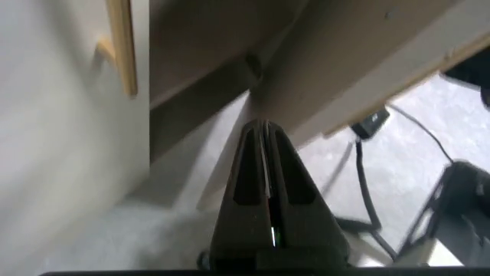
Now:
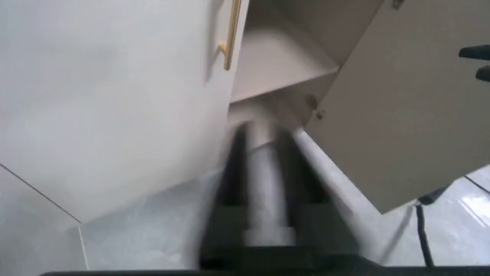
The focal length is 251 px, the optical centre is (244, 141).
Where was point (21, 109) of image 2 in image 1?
out of view
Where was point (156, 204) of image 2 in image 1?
[73, 242]
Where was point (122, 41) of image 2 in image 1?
out of view
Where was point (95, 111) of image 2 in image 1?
out of view
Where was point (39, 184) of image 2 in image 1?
out of view
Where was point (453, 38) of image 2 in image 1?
out of view
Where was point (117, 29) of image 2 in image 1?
out of view
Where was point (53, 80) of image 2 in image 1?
out of view
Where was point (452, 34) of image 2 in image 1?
out of view
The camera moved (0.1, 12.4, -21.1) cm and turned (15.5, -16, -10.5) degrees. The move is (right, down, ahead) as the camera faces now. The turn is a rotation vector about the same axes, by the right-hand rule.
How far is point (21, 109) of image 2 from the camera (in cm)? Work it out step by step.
In image 1: out of view, so can't triangulate
Depth by eye ≈ 29.6 cm
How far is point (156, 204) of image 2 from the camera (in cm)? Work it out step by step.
In image 1: (73, 242)
Lens distortion: small
Corrected for the turn = (73, 242) rotated by (-15.5, 16, 10.5) degrees = (126, 280)
Shift in y = 280 − 204 = 76 px
Pixels from centre = 280 − 141 = 139 px
Depth = (focal length × move down − pixels from centre × move ahead) ÷ shift = (251 × 12.4 − 139 × (-21.1)) ÷ 76 = (3112.4 − (-2932.9)) ÷ 76 = 6045.3 ÷ 76 = 79.5 cm
